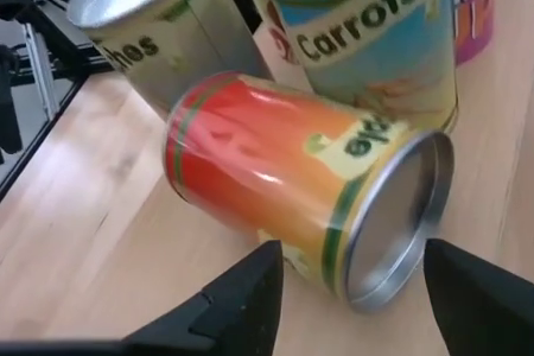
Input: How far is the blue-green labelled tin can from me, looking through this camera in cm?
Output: 13.2 centimetres.
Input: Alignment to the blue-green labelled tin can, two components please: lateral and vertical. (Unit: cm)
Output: 0.7 centimetres to the right, 6.3 centimetres up.
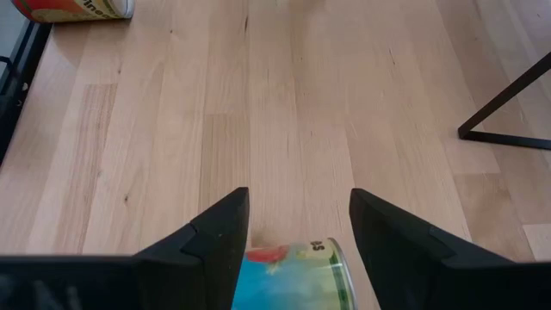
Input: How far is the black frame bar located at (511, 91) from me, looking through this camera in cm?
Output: 21.5 centimetres.
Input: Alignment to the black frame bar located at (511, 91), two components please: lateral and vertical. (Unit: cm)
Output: 17.3 centimetres to the right, 2.6 centimetres up.
